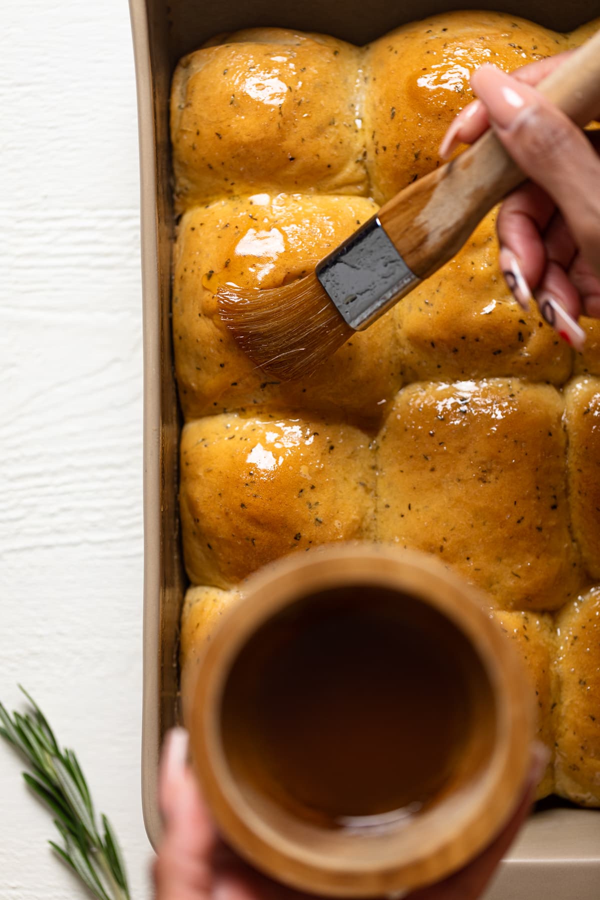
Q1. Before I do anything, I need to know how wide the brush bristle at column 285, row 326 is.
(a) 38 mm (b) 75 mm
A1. a

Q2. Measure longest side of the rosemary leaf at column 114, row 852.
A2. 26 mm

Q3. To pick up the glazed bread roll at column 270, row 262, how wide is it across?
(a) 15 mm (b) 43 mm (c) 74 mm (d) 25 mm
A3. c

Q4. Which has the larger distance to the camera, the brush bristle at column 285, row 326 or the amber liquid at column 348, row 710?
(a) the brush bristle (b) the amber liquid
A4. a

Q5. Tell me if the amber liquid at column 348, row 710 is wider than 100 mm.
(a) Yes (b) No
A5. b

